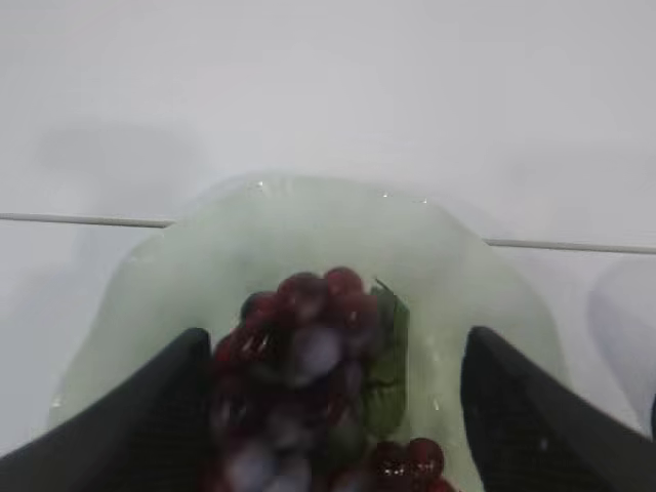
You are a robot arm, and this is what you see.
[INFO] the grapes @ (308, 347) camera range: 179 mm
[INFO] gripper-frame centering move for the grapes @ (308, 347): 10 mm left / 31 mm down
